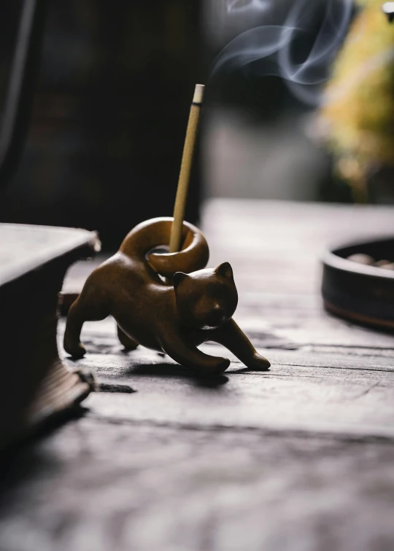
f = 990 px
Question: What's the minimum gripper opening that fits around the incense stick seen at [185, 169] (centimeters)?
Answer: 0.3 cm.

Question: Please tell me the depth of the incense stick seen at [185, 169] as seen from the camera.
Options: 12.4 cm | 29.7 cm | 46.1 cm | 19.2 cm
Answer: 29.7 cm

